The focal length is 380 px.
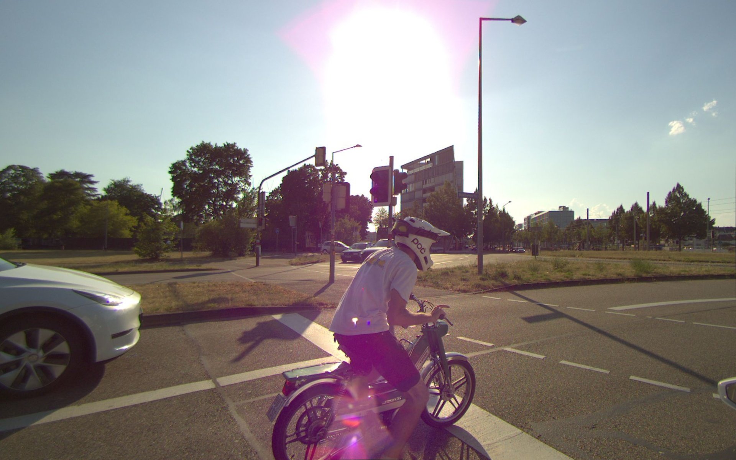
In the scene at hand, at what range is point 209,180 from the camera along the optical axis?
67.0 m

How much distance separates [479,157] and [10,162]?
9261 centimetres

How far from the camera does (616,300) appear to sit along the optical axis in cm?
874

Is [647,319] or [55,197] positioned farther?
[55,197]

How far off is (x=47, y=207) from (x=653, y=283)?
280ft

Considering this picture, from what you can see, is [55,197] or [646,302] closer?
[646,302]

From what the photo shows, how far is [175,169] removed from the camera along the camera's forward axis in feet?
231

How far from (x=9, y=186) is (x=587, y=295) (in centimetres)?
9591

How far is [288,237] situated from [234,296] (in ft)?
186

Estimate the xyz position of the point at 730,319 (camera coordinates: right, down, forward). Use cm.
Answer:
(656, 153, 689)

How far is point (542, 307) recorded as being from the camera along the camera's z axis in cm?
783

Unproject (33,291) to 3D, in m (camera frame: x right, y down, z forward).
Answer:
(-3.02, 0.50, 3.38)

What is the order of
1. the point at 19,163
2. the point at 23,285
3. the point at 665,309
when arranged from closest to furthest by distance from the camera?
the point at 23,285 → the point at 665,309 → the point at 19,163

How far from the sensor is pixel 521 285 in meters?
11.2

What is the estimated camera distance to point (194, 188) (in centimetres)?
7072

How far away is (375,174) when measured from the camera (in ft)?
31.9

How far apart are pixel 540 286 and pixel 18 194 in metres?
94.2

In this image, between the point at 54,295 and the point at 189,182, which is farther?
the point at 189,182

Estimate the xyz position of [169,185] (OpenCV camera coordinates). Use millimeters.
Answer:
(-36936, -8377, 69245)

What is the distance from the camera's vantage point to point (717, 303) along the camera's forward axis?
856cm

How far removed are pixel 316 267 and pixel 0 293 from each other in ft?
53.8

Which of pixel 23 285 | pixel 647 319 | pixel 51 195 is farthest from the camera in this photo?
pixel 51 195

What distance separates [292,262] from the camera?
25.8 metres
